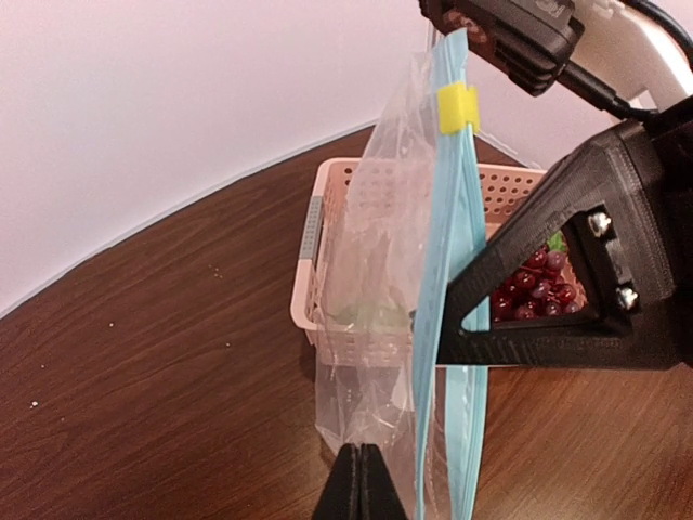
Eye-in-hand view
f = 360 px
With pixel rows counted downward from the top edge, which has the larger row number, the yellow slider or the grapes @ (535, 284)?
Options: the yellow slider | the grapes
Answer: the grapes
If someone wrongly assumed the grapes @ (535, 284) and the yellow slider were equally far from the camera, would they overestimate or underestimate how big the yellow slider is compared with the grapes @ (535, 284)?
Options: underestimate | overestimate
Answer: overestimate
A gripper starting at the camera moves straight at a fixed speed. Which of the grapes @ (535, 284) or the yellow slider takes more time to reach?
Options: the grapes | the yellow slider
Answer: the grapes
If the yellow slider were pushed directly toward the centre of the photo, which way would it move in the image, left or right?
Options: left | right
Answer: left
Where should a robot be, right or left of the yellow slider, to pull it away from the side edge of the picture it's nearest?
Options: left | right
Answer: left
